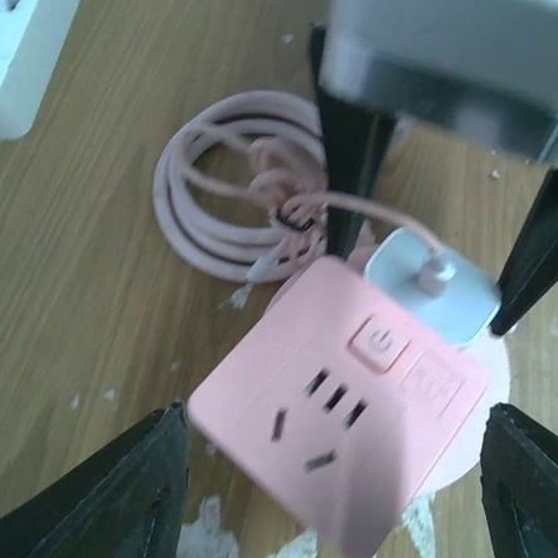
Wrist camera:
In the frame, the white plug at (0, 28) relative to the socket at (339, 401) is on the left.
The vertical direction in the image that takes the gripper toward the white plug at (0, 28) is up.
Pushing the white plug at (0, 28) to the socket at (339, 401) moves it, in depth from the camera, closer
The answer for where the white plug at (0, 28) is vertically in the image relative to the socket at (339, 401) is up.
